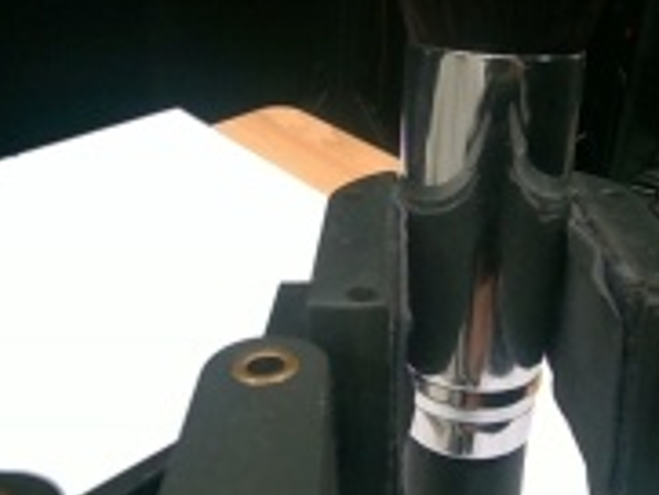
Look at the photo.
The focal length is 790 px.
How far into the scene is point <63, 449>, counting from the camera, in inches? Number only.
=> 13.2
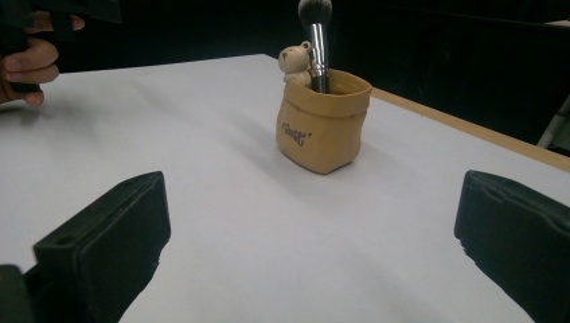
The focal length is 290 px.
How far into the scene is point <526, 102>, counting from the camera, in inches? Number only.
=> 66.1
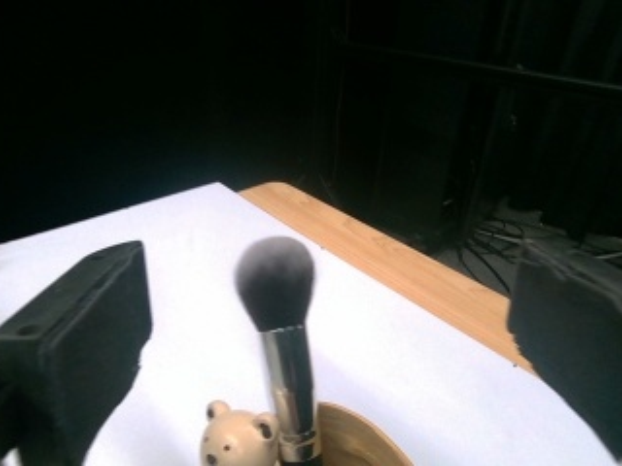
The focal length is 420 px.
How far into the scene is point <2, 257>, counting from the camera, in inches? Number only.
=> 15.2
